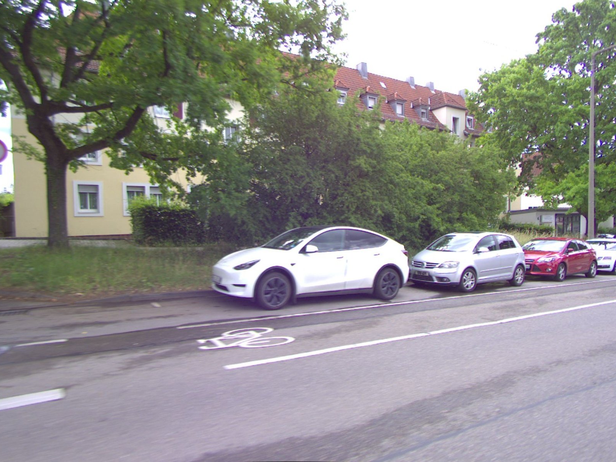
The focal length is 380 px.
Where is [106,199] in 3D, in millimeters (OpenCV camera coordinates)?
(-11633, -1755, 21465)

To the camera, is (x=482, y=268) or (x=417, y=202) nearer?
(x=482, y=268)

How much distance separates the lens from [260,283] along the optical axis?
713 cm

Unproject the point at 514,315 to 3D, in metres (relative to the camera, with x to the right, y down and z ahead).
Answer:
(3.83, 1.51, 7.17)

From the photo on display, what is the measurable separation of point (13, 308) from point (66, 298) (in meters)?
0.86

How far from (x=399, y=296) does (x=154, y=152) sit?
32.6ft

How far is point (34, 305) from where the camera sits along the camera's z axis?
6855 millimetres

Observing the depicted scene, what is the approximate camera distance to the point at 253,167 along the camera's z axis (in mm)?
14886

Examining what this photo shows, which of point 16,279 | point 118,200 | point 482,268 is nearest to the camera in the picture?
point 16,279

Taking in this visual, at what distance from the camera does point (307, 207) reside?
40.9 feet

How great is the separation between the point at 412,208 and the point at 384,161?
235 cm

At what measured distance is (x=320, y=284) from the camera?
7.83 m

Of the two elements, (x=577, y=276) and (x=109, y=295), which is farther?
(x=577, y=276)

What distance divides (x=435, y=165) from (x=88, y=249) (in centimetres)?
1401

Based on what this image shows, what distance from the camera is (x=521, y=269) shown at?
11974 millimetres

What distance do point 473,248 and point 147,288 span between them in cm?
853

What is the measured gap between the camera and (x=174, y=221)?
18.2 meters

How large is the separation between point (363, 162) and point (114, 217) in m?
16.3

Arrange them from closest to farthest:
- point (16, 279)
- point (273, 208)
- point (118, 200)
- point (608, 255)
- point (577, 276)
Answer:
point (16, 279) → point (273, 208) → point (577, 276) → point (608, 255) → point (118, 200)

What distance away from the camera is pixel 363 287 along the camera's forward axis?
27.7 feet

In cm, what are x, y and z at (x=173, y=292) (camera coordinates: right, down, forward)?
(-293, 130, 815)

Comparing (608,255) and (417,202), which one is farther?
(608,255)

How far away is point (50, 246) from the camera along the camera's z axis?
1138 centimetres
